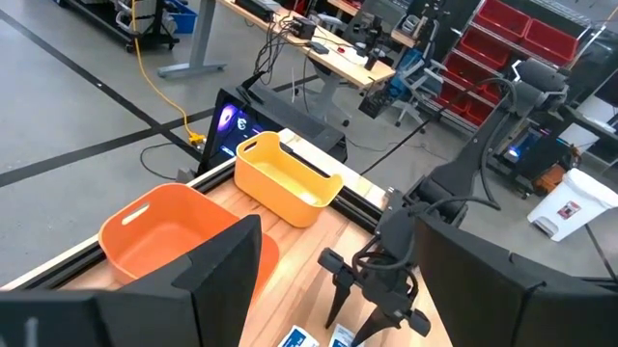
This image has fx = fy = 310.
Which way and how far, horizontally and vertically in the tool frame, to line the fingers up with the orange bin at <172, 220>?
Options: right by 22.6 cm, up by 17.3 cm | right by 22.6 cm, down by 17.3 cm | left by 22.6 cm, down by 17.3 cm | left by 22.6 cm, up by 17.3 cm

left by 22.6 cm, down by 17.3 cm

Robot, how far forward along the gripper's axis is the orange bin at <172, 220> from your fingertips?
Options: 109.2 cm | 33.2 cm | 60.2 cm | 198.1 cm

33.2 cm

